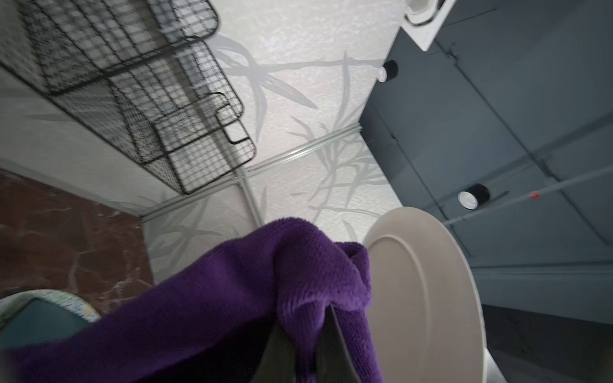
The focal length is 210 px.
I'd like the distance from the camera to point <171, 18>. Use mm. Tell me briefly. In this image, the depth of point <171, 18> is roughly 321 mm.
So how far away from us is point <338, 90> in this picture? Use mm. Tell me briefly. Point <338, 90> has a depth from the camera of 722 mm.
Let me know the depth of point <360, 64>. Use mm. Tell me briefly. The range from the camera to point <360, 64> is 662 mm.
Distance of point <351, 58> from the lens? Use mm. Tell me briefly. The camera sees point <351, 58> at a depth of 621 mm.
Quick one: depth of point <87, 294>? Use mm. Tell me briefly. Point <87, 294> appears at a camera distance of 456 mm.
